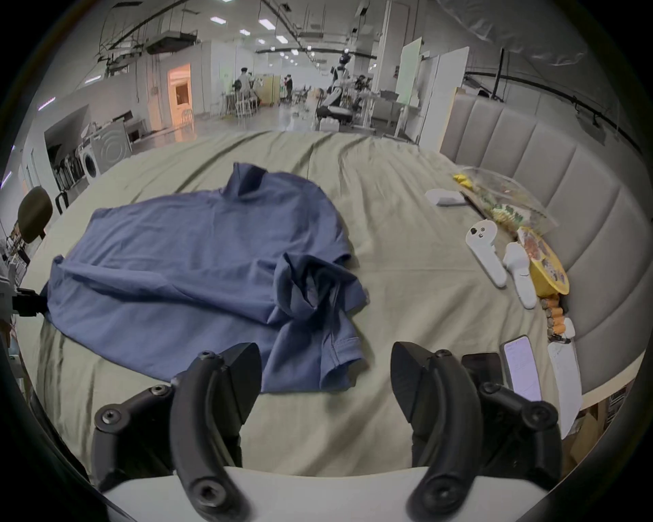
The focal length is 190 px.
**How far from the camera would you say the spot at pixel (478, 379) is? (Unit: centimeters) Leave out the unit.**
14.4

**Range to the spot at pixel (192, 266)? (Unit: centimeters) Leave out the unit.**
21.4

**What's the distance from my viewpoint to the spot at pixel (373, 386)? (Unit: centimeters) Leave out the unit.**
15.0

**If I drew a straight line from the spot at pixel (264, 100) to the spot at pixel (249, 376), how long would it be? (Unit: centimeters) Leave out the unit.**
762.5

**Guess how far the spot at pixel (190, 208) is from the lens. (Unit: centimeters) Leave out the unit.**
29.1

**How far is the spot at pixel (190, 208) from the spot at pixel (304, 116)? (Unit: centimeters) Leave out the unit.**
485.0

**am i right that the spot at pixel (304, 116) is further from camera than the spot at pixel (249, 376)**
Yes.

